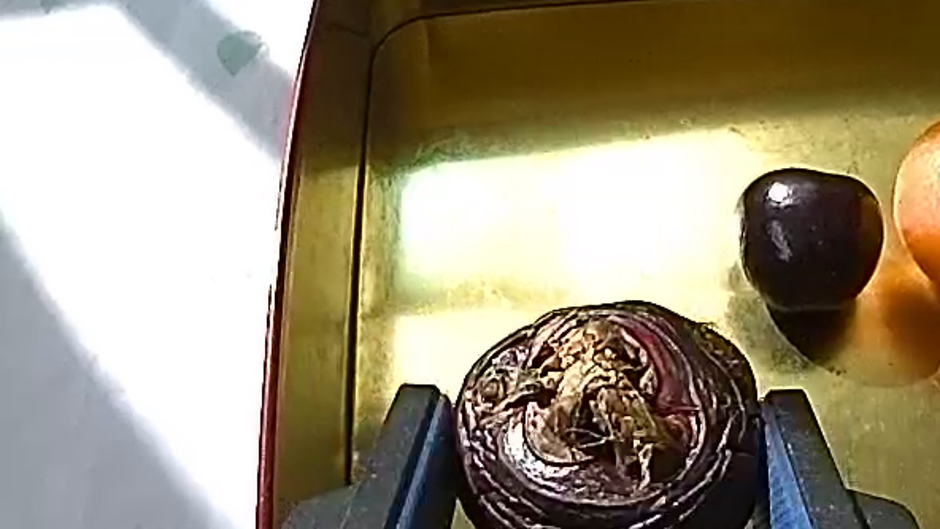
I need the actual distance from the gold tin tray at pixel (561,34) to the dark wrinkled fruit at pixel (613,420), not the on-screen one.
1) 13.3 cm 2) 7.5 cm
1
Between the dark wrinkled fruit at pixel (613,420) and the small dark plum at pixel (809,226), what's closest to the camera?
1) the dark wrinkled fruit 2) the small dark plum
1
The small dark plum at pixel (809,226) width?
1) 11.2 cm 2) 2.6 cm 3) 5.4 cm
2
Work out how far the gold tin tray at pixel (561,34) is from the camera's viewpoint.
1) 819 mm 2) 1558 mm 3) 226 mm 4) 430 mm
3
